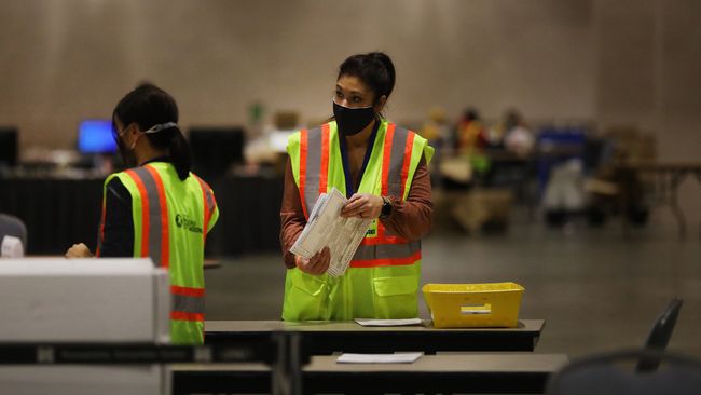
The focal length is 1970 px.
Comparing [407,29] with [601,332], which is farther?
[407,29]

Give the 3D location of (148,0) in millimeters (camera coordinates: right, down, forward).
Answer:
(-3785, -3684, 36791)

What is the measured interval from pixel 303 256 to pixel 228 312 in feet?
24.5

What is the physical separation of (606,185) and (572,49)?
10785 millimetres

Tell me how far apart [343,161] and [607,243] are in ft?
57.8

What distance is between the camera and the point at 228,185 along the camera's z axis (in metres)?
19.5

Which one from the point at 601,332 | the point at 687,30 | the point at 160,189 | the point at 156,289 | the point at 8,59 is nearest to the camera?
the point at 156,289

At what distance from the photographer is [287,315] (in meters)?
5.98

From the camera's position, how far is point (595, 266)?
18.7m

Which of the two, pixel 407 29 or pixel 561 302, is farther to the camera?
pixel 407 29

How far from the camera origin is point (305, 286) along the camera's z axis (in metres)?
5.90

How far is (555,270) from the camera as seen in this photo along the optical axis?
18019 millimetres

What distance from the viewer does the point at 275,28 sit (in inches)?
1478

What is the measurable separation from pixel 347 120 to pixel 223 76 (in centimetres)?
3135

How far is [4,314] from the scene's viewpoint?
3.82 m

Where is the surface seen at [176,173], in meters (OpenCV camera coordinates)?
(-0.47, -0.07, 5.27)

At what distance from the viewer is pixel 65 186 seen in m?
17.2

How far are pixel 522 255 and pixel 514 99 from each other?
17967mm

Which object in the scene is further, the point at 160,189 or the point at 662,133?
the point at 662,133

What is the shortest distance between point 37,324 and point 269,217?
17.2 m

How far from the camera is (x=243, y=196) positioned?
782 inches

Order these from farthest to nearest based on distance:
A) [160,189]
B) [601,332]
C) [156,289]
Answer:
[601,332], [160,189], [156,289]

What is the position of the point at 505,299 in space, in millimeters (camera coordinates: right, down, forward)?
(445, 293, 5651)
